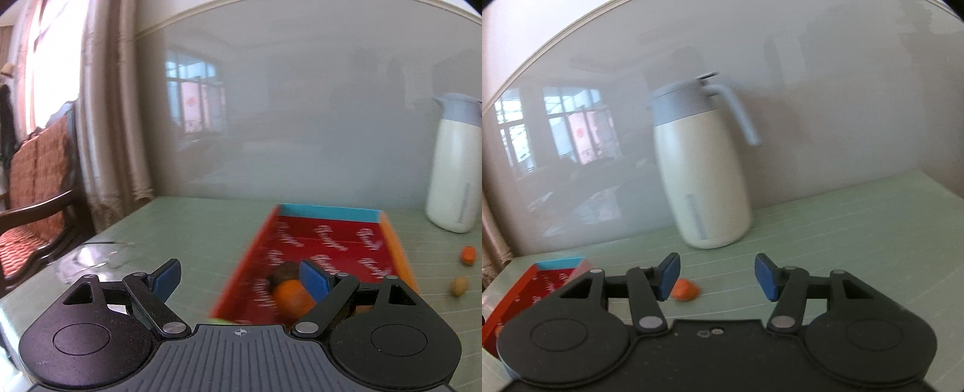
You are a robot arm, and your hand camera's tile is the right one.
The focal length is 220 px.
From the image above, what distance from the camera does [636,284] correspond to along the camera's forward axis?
7.9 centimetres

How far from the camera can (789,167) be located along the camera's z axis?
435 mm

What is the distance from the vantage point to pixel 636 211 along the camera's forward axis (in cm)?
49.2

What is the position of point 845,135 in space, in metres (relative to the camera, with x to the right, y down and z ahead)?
(0.267, -0.145, 0.401)

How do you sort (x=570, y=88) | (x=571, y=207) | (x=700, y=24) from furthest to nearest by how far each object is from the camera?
(x=571, y=207), (x=570, y=88), (x=700, y=24)

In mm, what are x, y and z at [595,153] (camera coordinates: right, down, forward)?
(-275, -117, 445)

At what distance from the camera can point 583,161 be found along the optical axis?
1.484 feet

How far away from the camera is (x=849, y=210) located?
351 millimetres

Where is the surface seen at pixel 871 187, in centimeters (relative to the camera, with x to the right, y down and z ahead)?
(32.8, -3.9, 39.7)

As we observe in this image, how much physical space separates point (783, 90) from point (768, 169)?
164 millimetres

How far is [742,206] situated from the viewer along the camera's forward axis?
36.3cm

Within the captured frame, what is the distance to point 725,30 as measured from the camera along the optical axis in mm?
338

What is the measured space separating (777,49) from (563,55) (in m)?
0.49

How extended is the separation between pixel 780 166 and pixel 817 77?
20.2cm

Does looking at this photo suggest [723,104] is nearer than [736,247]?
No

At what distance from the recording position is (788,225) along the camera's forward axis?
0.36 m

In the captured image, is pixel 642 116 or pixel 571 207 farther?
pixel 571 207

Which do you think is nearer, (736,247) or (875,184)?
(736,247)

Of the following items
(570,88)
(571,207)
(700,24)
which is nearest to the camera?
(700,24)

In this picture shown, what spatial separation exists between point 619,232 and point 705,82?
0.40 metres

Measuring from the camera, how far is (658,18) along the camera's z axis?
329 mm

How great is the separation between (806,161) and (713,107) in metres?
0.23

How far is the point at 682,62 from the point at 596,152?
269 millimetres
